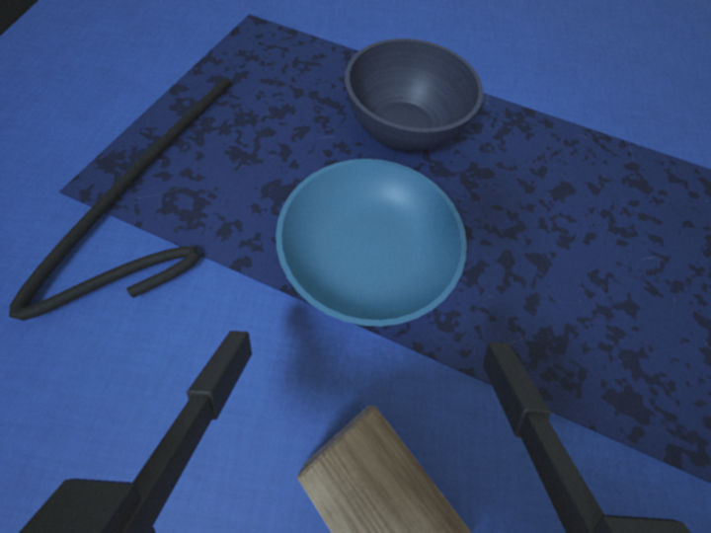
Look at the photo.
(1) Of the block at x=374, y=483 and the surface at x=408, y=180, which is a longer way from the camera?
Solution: The surface at x=408, y=180 lies farther out.
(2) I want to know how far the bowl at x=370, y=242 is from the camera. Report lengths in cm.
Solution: It's roughly 19.0 centimeters from the lens.
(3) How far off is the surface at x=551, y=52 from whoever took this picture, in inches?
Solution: Roughly 11.5 inches.
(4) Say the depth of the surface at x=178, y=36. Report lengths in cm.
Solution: The camera is 27.0 centimeters from the surface at x=178, y=36.
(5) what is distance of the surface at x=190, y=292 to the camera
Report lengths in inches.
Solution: About 7.0 inches from the camera.
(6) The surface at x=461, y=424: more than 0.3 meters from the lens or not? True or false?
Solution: false
